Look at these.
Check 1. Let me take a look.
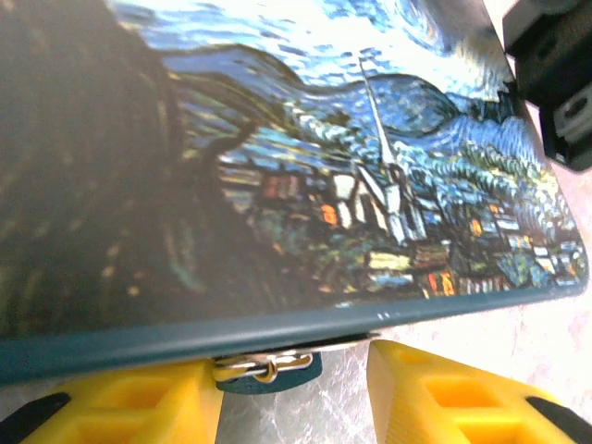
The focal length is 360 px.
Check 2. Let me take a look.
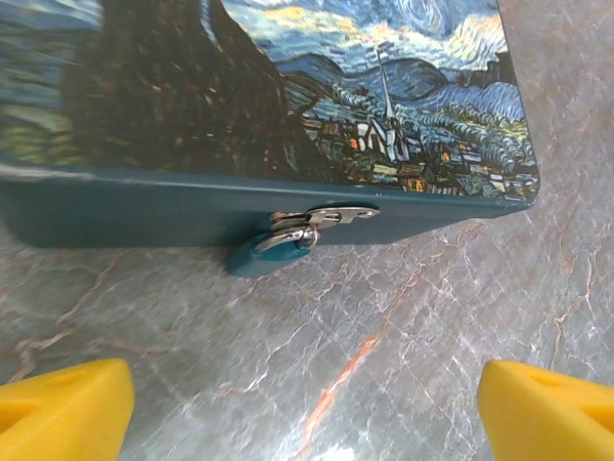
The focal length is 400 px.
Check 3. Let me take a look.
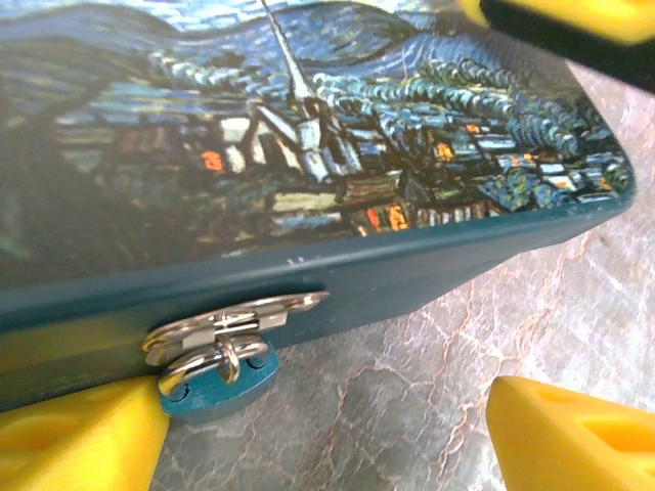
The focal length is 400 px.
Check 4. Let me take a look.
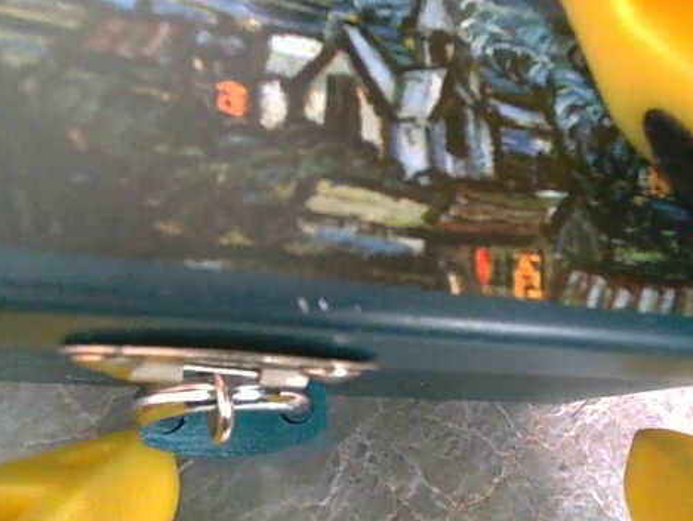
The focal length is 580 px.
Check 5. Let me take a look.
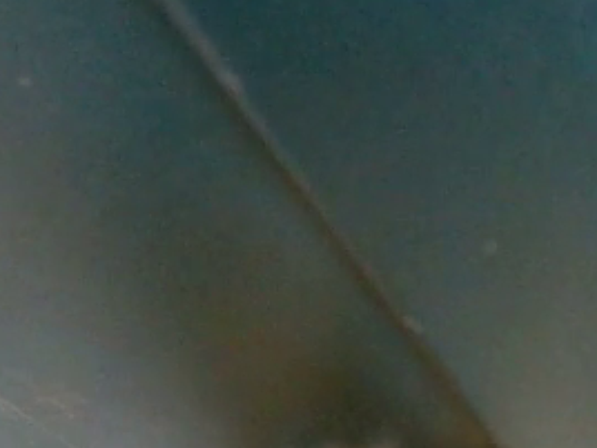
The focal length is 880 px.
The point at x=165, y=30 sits 0.05 metres from the camera.
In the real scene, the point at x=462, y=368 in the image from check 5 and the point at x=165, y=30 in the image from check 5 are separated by 0.04 metres, point to point.
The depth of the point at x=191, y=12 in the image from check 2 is 0.09 metres.
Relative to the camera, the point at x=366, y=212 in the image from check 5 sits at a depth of 0.06 metres.
